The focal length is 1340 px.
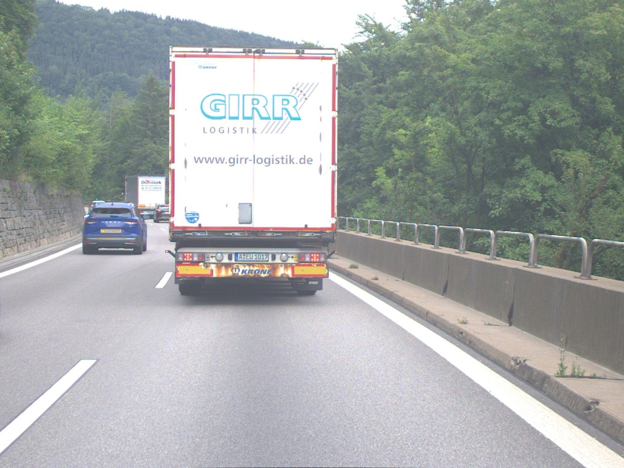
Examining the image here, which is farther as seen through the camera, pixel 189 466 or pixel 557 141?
pixel 557 141

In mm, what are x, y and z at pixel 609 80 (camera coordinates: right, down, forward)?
(8983, -4607, 40404)

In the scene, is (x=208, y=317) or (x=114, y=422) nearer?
(x=114, y=422)

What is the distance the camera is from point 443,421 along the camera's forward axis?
9798 mm

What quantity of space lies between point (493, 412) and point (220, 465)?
9.65 ft

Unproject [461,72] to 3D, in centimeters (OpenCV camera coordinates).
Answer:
(448, -482, 4014)

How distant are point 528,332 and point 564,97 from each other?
2392cm

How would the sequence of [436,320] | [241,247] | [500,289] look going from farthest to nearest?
[241,247], [436,320], [500,289]

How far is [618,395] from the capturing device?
1034 centimetres

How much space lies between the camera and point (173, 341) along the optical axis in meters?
15.5

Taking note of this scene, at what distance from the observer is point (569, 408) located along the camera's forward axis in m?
10.3

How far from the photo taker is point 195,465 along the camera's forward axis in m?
8.03

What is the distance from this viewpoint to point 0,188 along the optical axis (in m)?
36.5

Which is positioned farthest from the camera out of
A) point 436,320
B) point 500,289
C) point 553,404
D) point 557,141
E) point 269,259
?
point 557,141

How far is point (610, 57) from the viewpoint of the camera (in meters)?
37.5

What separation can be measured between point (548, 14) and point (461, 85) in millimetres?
4860

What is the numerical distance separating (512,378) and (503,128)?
2810 centimetres

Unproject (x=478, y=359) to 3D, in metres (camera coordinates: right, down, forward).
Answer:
(1.73, 1.29, 13.87)

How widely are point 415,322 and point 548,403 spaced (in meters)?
7.61

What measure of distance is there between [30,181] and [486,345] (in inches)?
1233

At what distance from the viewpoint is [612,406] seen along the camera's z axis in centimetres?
966

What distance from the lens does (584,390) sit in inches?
415

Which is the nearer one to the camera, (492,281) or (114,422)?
(114,422)
